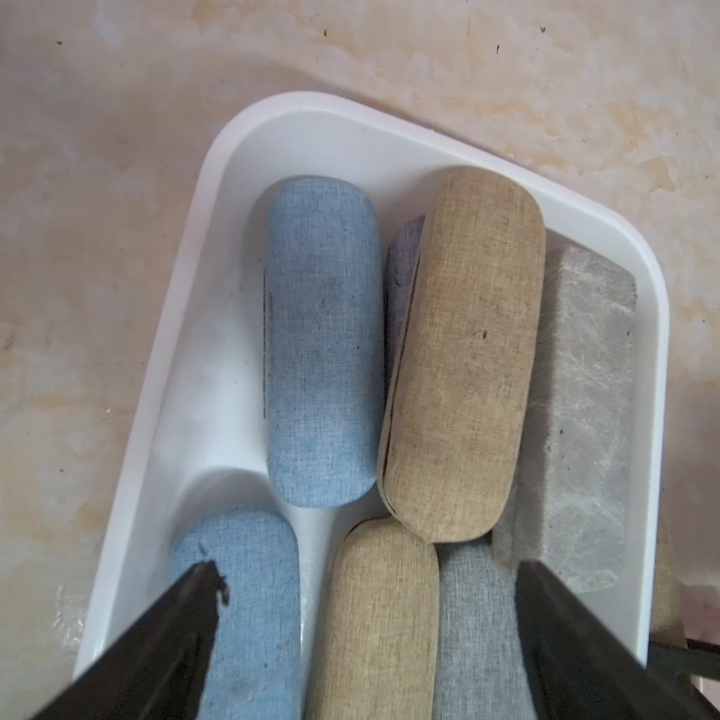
Please estimate the real-world length of the light blue case @ 324,391, taking its longest visible dimension.
Answer: 6.2 inches
Measure the width of the light blue case @ 324,391 from the image.
Answer: 2.4 inches
What's your best estimate of how long the rounded tan fabric case @ 460,381 is?
Answer: 6.4 inches
